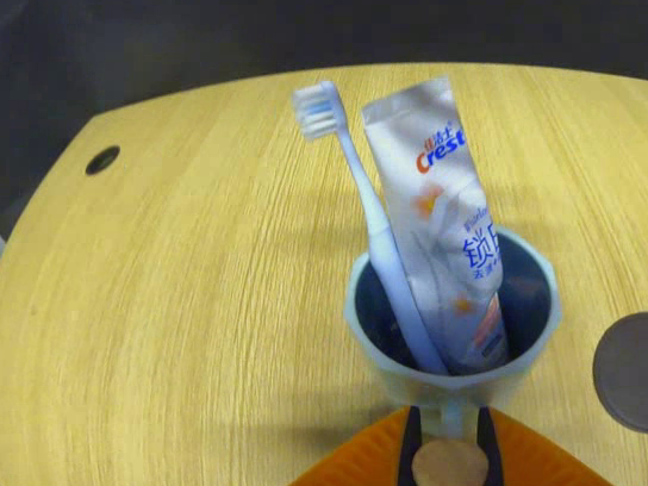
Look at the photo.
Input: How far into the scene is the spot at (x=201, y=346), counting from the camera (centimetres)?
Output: About 26.7 cm.
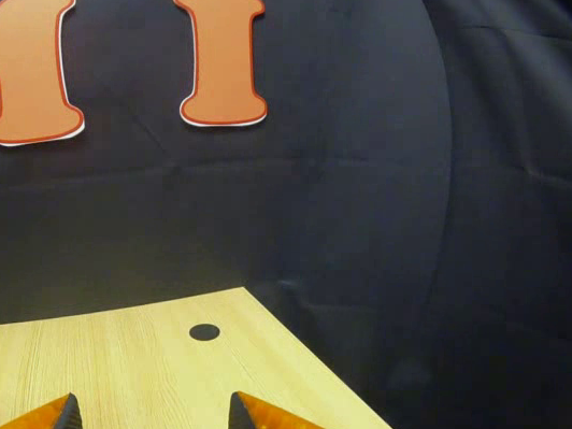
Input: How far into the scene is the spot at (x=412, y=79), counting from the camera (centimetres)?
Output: About 65.0 cm.
